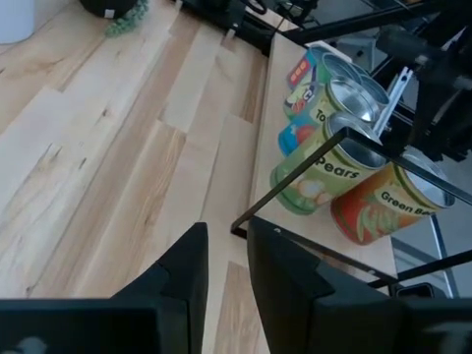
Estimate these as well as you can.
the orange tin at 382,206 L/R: right
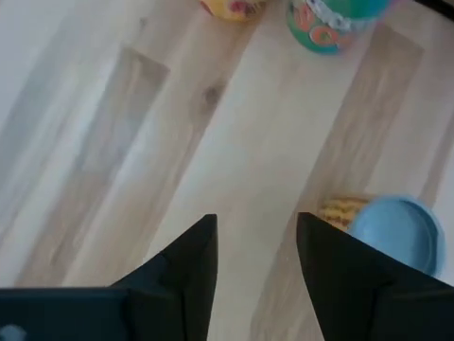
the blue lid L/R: right
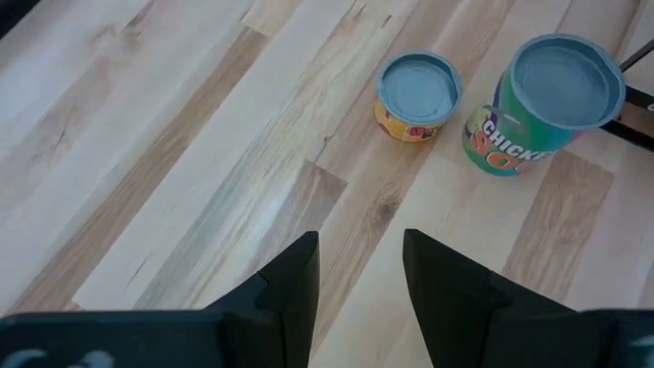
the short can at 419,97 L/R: right
